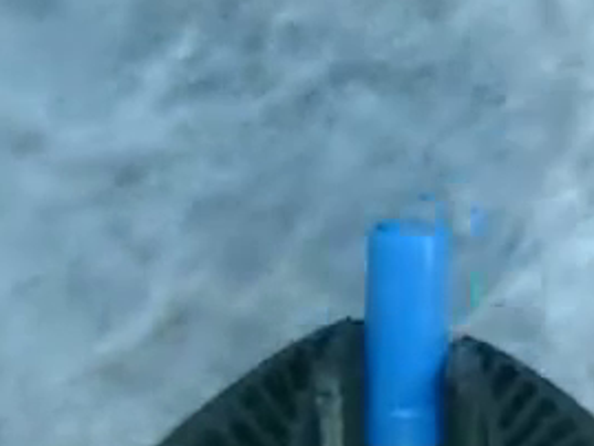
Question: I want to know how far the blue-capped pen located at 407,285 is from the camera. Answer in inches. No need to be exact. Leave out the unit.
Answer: 5

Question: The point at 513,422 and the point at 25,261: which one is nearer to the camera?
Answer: point at 513,422

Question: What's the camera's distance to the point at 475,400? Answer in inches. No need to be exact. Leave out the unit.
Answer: 4

